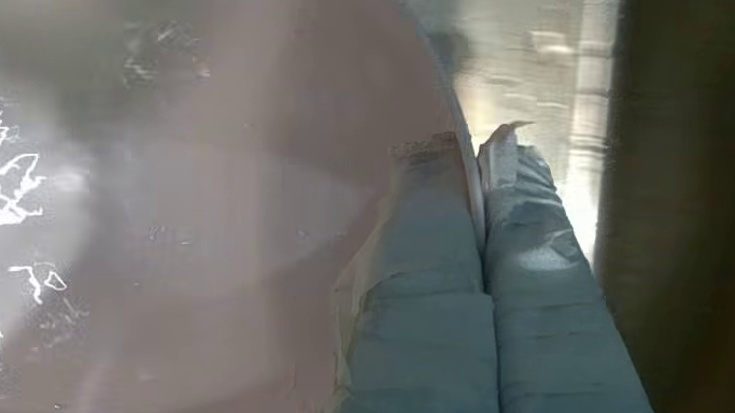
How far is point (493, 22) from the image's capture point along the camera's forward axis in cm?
25.4

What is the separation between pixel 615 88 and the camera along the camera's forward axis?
259 millimetres

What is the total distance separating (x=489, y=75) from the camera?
0.258 metres

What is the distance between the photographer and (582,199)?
0.273 m

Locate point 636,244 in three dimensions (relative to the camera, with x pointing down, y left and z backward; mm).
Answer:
(14, -101, -255)

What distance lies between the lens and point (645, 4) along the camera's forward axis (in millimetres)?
247

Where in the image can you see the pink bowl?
(140, 191)

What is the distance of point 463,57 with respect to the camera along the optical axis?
25.4 cm

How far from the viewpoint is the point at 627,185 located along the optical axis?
0.839ft

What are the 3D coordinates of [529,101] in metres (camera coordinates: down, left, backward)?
(-0.041, -0.063, -0.265)

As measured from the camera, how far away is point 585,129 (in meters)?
0.268
